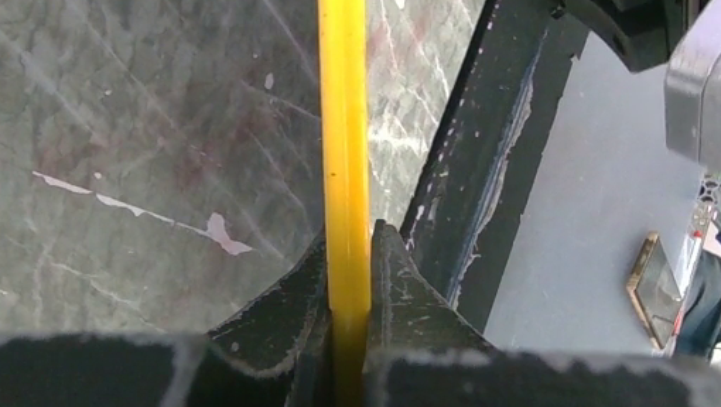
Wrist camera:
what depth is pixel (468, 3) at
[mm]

410 mm

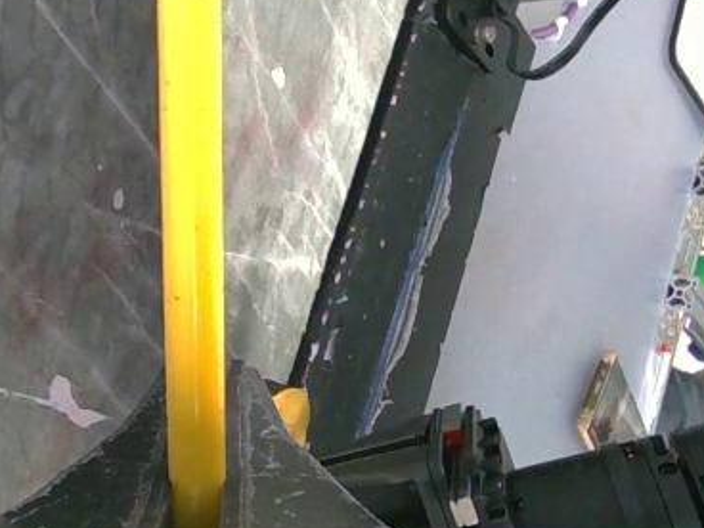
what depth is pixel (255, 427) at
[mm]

107 mm

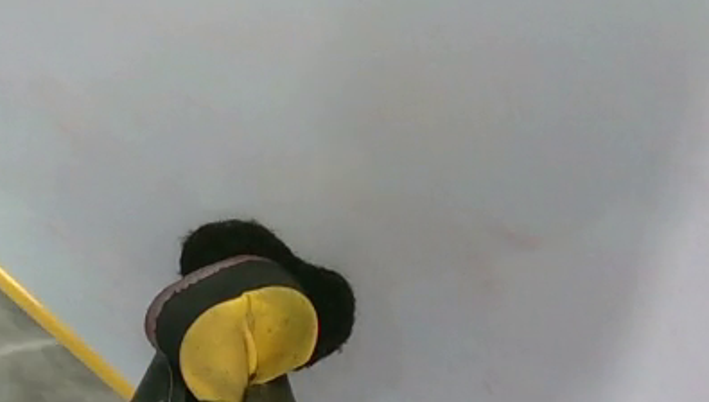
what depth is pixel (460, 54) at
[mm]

218 mm

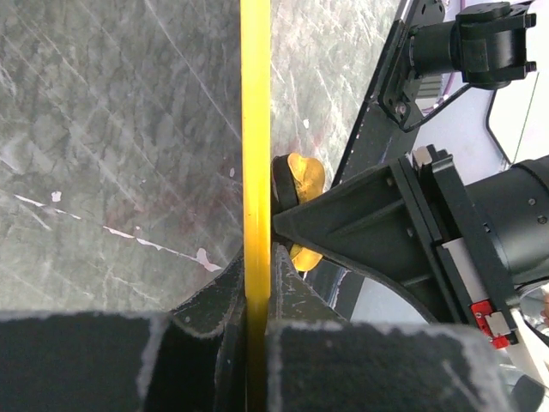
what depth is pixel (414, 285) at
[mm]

180 mm

